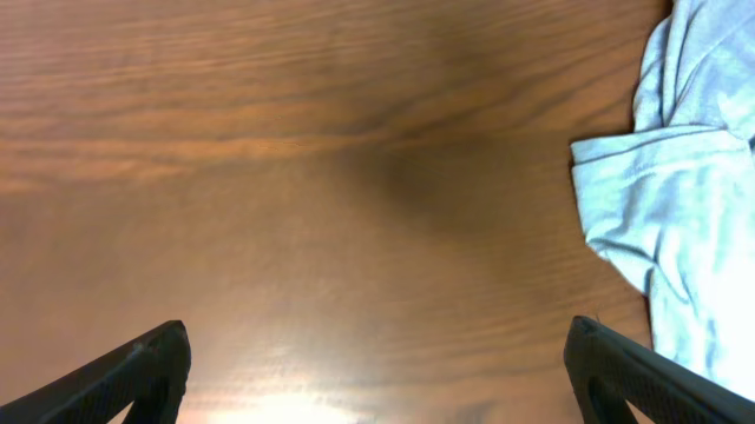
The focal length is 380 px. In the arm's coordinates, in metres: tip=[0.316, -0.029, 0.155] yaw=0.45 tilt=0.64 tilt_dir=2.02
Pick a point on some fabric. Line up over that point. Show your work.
Fabric: pixel (664, 177)
Going straight down, the gripper lands at: (374, 314)
Gap right in the picture ≈ 0.193 m
Gap up in the picture ≈ 0.090 m
Picture right, in the arm's axes = (cos(yaw), sin(yaw)) = (cos(0.45), sin(0.45)) = (0.900, 0.435)
Picture up, in the arm's axes = (-sin(yaw), cos(yaw)) = (-0.435, 0.900)
Move = gap right × picture right + gap up × picture up = 0.193 × (0.900, 0.435) + 0.090 × (-0.435, 0.900) = (0.135, 0.165) m
Target = tip + move = (0.316, -0.029) + (0.135, 0.165) = (0.451, 0.136) m
Length of the move = √(0.135² + 0.165²) = 0.213 m
Lined up before moving (within 0.02 m)? 0.213 ≥ 0.02, so no
